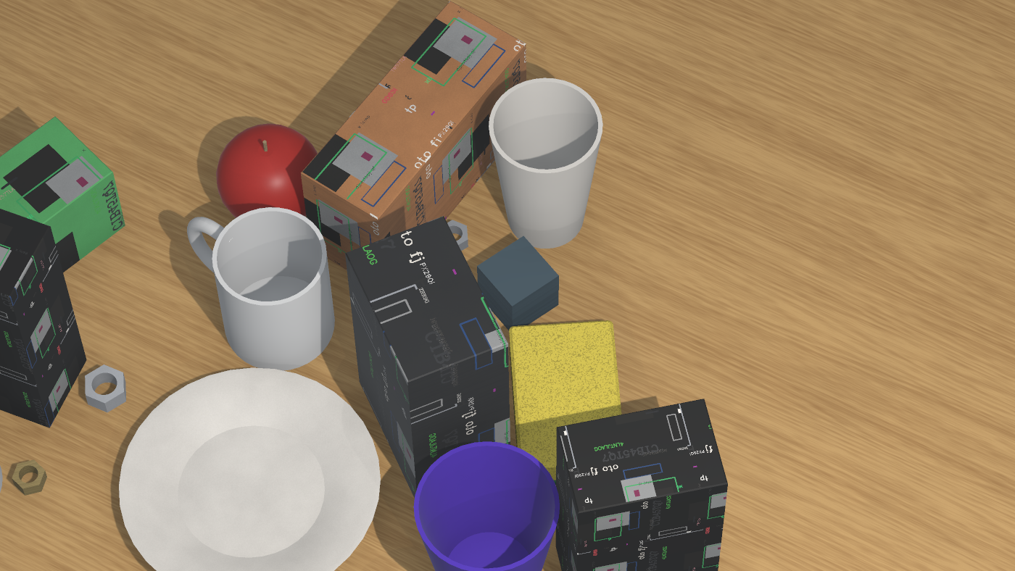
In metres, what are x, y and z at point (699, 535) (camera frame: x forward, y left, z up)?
(1.864, -0.118, -0.153)

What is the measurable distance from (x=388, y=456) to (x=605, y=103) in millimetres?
317

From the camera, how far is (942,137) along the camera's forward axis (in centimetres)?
213.3

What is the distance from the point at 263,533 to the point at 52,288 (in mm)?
211

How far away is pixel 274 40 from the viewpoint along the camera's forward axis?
2181mm

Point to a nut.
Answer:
(101,378)

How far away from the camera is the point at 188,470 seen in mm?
2002

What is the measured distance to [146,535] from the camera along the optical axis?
6.455 ft

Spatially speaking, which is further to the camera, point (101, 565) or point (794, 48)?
point (794, 48)

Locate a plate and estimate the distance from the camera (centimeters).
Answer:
(249, 476), 200.0 centimeters

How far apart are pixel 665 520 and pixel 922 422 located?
10.35 inches

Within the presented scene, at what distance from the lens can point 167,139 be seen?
2.14 m

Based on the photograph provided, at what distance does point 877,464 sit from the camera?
200.3cm

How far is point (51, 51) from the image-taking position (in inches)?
85.76

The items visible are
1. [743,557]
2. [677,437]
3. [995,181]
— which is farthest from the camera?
[995,181]

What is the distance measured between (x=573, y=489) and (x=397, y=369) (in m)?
0.14

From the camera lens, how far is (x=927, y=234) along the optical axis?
6.865 ft

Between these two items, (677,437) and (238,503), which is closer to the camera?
(677,437)

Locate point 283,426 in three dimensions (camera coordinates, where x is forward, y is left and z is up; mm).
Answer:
(2017, 149, -94)
